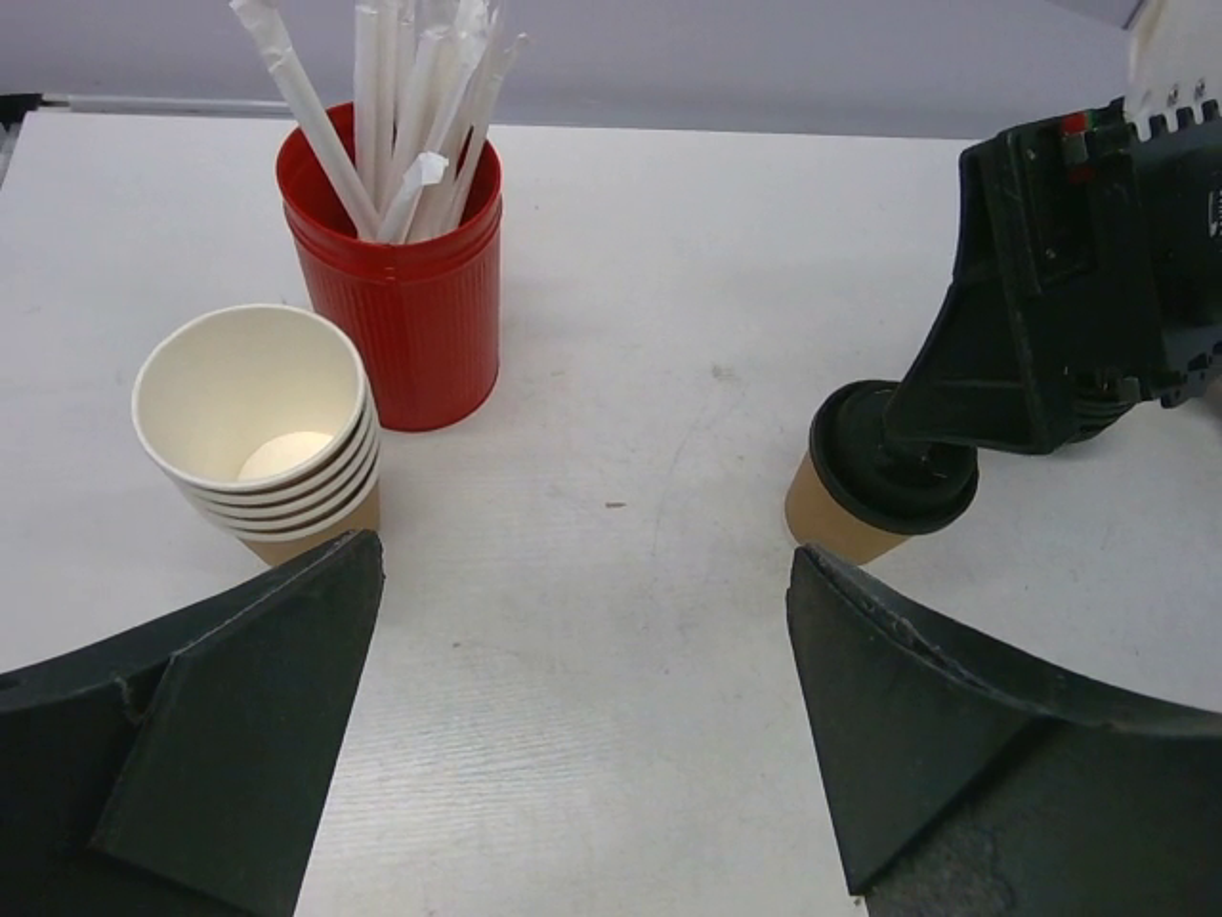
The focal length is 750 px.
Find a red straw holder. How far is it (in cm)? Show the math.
Pixel: (401, 287)
Edge pixels: (305, 278), (500, 283)
Apparent span = sqrt((500 - 305)^2 + (283 - 278)^2) = 195 px
Actual span ≈ 9.8 cm
Depth = focal length * actual span / apparent span = 750 * 9.8 / 195 = 37.7 cm
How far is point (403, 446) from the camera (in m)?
0.456
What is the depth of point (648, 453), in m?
0.476
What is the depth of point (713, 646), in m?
0.419
